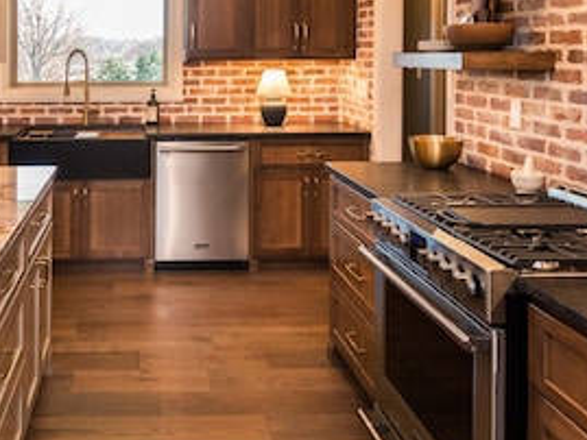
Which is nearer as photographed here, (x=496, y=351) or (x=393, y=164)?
(x=496, y=351)

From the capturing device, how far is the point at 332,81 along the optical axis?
19.5 ft

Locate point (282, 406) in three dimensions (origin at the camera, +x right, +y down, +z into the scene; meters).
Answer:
(-0.06, 0.74, 3.27)

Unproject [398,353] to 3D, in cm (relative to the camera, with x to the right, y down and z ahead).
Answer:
(31, 41, 259)

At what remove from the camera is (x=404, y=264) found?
8.06ft

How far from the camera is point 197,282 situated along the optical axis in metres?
5.04

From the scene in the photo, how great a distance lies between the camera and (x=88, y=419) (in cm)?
302

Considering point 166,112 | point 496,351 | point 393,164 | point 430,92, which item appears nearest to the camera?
point 496,351

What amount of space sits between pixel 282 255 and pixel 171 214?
786mm

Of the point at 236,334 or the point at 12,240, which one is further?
the point at 236,334

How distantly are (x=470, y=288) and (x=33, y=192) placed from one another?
5.29 ft

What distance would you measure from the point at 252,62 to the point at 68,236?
1.86 m

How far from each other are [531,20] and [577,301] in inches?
69.5

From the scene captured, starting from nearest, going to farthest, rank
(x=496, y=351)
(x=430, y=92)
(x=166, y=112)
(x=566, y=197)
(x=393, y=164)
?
1. (x=496, y=351)
2. (x=566, y=197)
3. (x=393, y=164)
4. (x=430, y=92)
5. (x=166, y=112)

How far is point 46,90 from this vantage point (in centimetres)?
553

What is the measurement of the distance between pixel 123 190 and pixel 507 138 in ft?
8.62

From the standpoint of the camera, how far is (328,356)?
3.83 m

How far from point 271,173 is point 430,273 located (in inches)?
124

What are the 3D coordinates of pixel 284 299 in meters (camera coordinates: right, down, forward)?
(-0.07, 0.46, 4.74)

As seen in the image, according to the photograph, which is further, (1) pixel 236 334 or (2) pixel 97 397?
(1) pixel 236 334

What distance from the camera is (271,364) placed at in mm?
3702

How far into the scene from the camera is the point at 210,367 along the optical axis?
143 inches

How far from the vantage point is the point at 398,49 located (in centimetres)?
507
